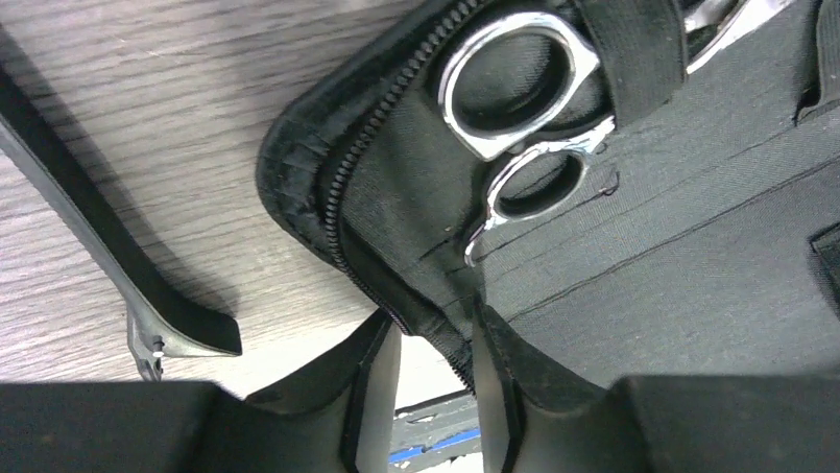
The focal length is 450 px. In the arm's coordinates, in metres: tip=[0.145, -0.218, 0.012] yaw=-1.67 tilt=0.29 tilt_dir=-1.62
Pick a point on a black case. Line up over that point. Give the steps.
Black case: pixel (668, 279)
Going straight down, the gripper lands at: (432, 305)
Error right in the image ≈ 0.097 m
Error up in the image ≈ -0.017 m (measured in the arm's xy plane; from this camera angle, the point appears above the landing spot)
Image right, in the arm's axes = (cos(yaw), sin(yaw)) = (cos(-1.67), sin(-1.67)) = (-0.099, -0.995)
Image up, in the arm's axes = (-sin(yaw), cos(yaw)) = (0.995, -0.099)
Move = error right × image right + error up × image up = 0.097 × (-0.099, -0.995) + (-0.017) × (0.995, -0.099) = (-0.027, -0.095) m
Target = tip + move = (0.145, -0.218) + (-0.027, -0.095) = (0.118, -0.313) m
Length of the move = √((-0.027)² + (-0.095)²) = 0.099 m
Already lined up (within 0.02 m)? 0.099 ≥ 0.02, so no
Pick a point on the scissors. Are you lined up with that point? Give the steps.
Scissors: pixel (739, 25)
Going straight down, the gripper lands at: (432, 305)
Error right in the image ≈ 0.072 m
Error up in the image ≈ 0.084 m
Image right, in the arm's axes = (cos(yaw), sin(yaw)) = (cos(-1.67), sin(-1.67)) = (-0.099, -0.995)
Image up, in the arm's axes = (-sin(yaw), cos(yaw)) = (0.995, -0.099)
Move = error right × image right + error up × image up = 0.072 × (-0.099, -0.995) + 0.084 × (0.995, -0.099) = (0.076, -0.080) m
Target = tip + move = (0.145, -0.218) + (0.076, -0.080) = (0.221, -0.298) m
Length of the move = √(0.076² + (-0.080)²) = 0.110 m
Lined up (within 0.02 m)? 0.110 ≥ 0.02, so no
